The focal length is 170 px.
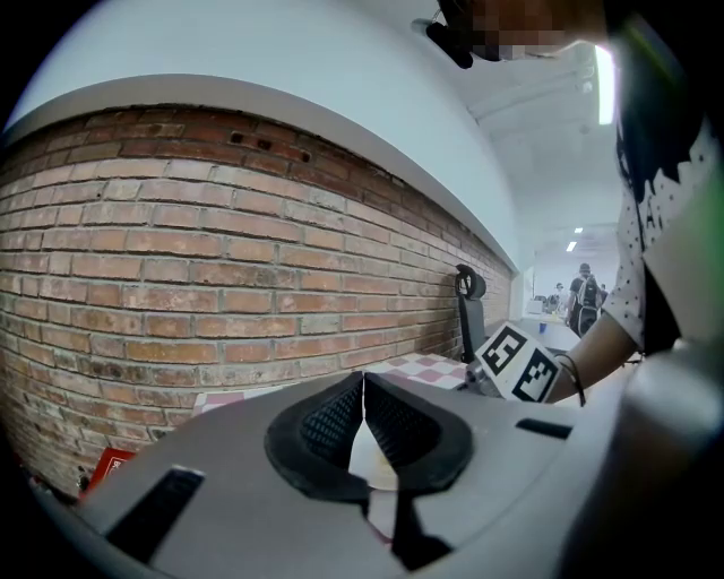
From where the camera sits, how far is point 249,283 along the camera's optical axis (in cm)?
35.4

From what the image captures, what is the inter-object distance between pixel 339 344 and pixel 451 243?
2.689 ft

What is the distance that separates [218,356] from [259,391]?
0.128 metres

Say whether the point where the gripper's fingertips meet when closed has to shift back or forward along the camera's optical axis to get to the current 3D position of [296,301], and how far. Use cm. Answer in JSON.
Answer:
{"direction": "forward", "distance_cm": 31.0}

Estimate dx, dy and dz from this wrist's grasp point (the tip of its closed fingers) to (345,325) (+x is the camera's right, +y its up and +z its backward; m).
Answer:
(-0.054, -0.054, -0.394)

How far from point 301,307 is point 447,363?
56.4 centimetres

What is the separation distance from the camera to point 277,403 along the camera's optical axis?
65mm

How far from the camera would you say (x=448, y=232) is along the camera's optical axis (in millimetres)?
862

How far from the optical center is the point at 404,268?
2.132 feet

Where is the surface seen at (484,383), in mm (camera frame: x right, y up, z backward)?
(154, -117, -169)

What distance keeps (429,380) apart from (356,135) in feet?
2.445

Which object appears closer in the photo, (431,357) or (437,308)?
(431,357)

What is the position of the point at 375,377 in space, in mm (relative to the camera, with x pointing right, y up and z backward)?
(9, -55, -100)

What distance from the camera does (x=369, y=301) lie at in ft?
1.815

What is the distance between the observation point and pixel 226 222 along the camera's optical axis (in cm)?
31.7

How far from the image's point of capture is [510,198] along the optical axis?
70.93 inches

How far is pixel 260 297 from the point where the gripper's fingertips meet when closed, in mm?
359

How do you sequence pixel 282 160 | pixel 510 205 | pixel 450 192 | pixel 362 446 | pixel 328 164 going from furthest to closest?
pixel 510 205, pixel 450 192, pixel 328 164, pixel 282 160, pixel 362 446

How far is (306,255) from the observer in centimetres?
43.1

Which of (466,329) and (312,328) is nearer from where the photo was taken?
(312,328)

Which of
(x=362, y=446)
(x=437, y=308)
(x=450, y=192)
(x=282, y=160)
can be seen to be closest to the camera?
(x=362, y=446)

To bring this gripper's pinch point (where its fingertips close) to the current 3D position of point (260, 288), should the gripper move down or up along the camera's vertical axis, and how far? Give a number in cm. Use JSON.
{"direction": "up", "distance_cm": 5.5}

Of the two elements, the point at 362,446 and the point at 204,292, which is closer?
the point at 362,446

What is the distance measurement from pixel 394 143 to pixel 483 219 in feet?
2.550

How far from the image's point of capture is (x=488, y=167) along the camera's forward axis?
3.585 feet

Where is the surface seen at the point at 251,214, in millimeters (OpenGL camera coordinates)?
(-260, 180, -348)

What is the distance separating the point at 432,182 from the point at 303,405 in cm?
73.7
